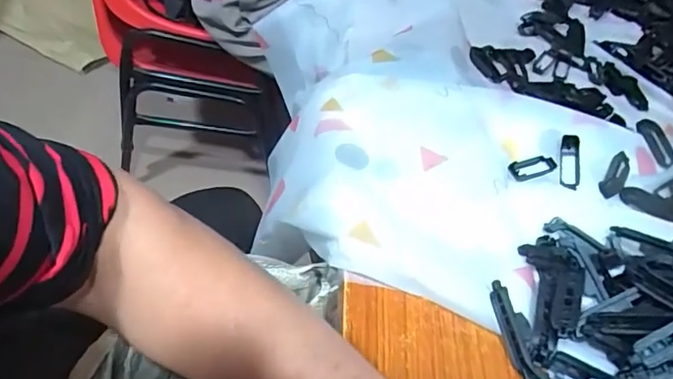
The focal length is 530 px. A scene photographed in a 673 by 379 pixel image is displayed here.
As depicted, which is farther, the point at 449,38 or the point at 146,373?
the point at 449,38

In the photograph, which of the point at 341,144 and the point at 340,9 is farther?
the point at 340,9

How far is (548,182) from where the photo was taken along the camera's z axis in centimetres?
49.7

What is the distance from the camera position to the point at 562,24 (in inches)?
26.47

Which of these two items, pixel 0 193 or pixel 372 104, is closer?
pixel 0 193

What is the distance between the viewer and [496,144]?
0.49m

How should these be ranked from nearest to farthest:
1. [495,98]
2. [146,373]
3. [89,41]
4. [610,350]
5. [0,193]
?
1. [0,193]
2. [610,350]
3. [146,373]
4. [495,98]
5. [89,41]

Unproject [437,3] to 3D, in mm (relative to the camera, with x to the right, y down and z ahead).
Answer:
(121, -223, 637)

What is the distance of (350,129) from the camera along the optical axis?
1.656 ft

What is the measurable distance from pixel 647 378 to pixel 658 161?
255 mm

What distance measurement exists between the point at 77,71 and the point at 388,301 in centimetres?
123.8

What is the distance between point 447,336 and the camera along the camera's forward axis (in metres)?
0.40

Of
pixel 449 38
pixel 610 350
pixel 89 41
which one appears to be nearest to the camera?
pixel 610 350

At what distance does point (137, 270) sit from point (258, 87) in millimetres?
686

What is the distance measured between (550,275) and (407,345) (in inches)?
5.22

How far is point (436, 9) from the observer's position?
0.63 meters

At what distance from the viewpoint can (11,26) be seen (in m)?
1.36

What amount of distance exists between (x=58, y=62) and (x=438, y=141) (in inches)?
47.98

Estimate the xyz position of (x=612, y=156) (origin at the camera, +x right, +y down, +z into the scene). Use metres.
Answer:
(0.268, -0.032, 0.517)

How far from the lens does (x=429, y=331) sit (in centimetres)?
39.4

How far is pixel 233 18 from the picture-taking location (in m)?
0.80

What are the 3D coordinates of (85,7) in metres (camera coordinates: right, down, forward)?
(-0.650, -0.470, 1.376)

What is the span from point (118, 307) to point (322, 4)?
1.404 feet
